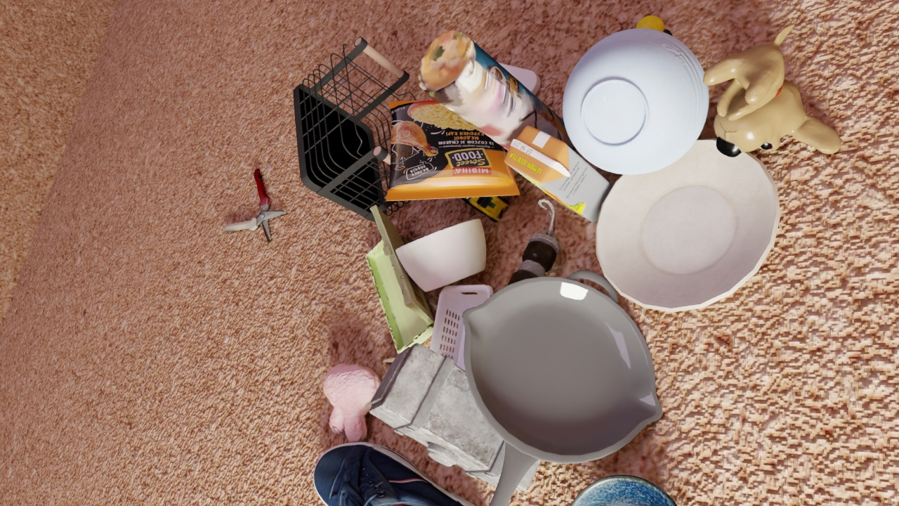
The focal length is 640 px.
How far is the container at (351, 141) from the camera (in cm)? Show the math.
Opposite edges: (360, 37), (333, 202)
Real size across the line of sight ≈ 25.2 cm
Apparent size = √((360 - 333)² + (202 - 37)²) = 167 px
Distance = focal length × real size / apparent size = 640 × 25.2 / 167 = 96.6 cm
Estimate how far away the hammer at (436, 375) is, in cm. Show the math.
Opposite edges: (541, 199), (469, 475)
Real size across the line of sight ≈ 31.8 cm
Apparent size = √((541 - 469)² + (475 - 199)²) = 285 px
Distance = focal length × real size / apparent size = 640 × 31.8 / 285 = 71.4 cm
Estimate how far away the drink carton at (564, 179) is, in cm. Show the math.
Opposite edges: (513, 138), (602, 204)
Real size across the line of sight ≈ 12.5 cm
Apparent size = √((602 - 513)² + (204 - 138)²) = 111 px
Distance = focal length × real size / apparent size = 640 × 12.5 / 111 = 72.1 cm
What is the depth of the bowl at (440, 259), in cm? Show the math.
Opposite edges: (406, 271), (485, 239)
Real size across the line of sight ≈ 11.0 cm
Apparent size = √((485 - 406)² + (271 - 239)²) = 85 px
Distance = focal length × real size / apparent size = 640 × 11.0 / 85 = 82.8 cm
